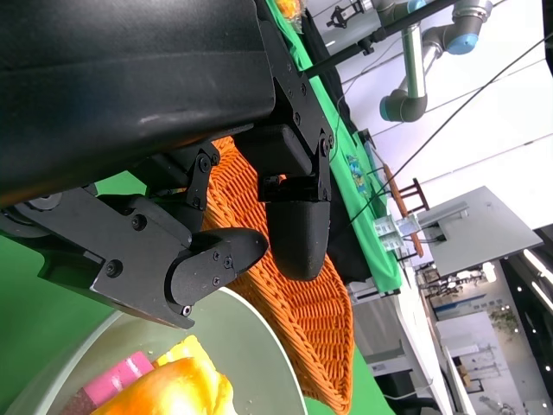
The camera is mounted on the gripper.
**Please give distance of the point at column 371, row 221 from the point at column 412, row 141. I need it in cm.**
about 110.6 cm

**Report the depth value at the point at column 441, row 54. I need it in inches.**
about 58.2 in

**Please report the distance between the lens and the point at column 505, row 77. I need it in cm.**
about 164.2 cm

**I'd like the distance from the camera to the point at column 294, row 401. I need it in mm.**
about 239 mm

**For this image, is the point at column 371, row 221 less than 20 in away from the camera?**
no

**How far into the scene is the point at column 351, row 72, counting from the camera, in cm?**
about 173.9 cm

